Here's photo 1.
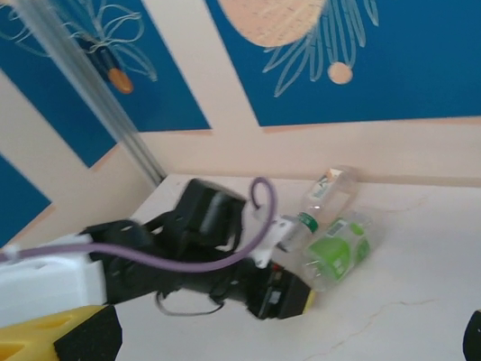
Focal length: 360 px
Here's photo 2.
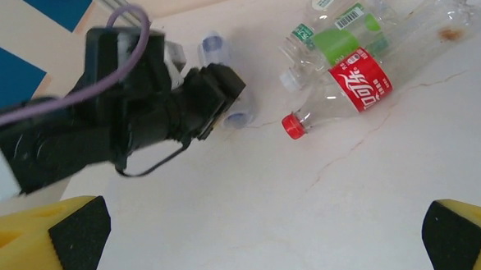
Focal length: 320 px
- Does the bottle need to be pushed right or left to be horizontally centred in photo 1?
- Left
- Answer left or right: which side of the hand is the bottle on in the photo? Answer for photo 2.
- Right
